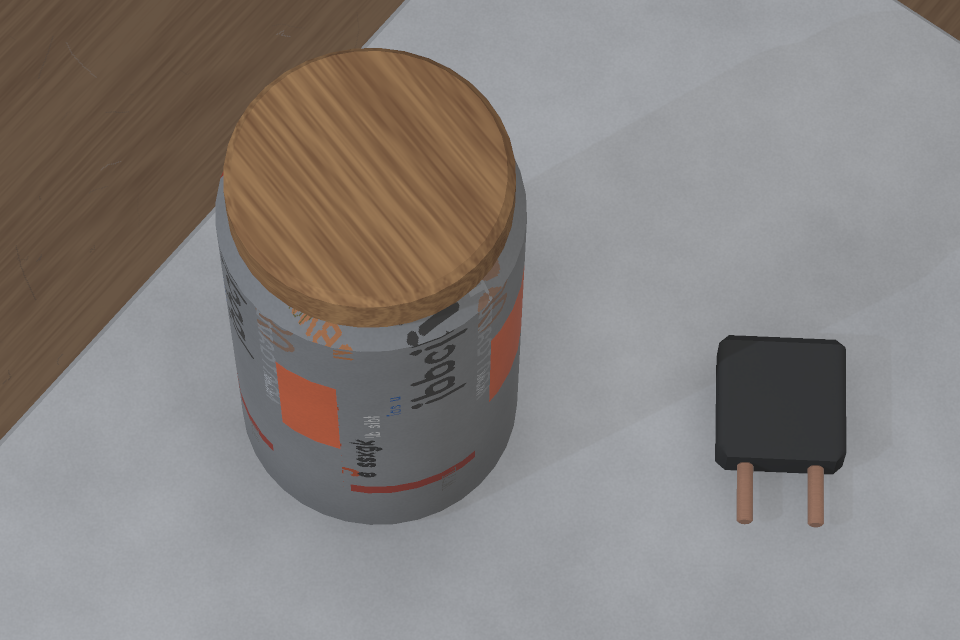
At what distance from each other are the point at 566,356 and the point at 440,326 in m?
0.133

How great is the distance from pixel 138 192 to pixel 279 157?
0.939m

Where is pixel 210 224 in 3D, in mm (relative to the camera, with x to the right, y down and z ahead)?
(-76, -27, 885)

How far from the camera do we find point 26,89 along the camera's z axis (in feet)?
5.554

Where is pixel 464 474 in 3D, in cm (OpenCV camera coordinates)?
(-0.4, 4.1, 82.9)

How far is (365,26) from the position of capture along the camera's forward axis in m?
1.712

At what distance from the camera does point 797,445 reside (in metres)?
0.842

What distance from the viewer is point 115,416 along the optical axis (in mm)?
859

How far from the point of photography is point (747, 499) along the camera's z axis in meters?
0.841

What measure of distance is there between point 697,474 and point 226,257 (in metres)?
0.169

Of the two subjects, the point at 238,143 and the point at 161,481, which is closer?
the point at 238,143

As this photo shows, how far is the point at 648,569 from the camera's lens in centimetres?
84.2

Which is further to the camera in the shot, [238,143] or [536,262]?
[536,262]

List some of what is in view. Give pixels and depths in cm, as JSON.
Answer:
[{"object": "jar", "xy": [374, 283], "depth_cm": 72.4}]

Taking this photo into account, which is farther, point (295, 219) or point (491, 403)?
point (491, 403)

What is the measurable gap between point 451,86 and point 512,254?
0.042 metres

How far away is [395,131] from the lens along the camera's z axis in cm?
74.1

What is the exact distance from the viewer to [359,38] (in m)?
1.708
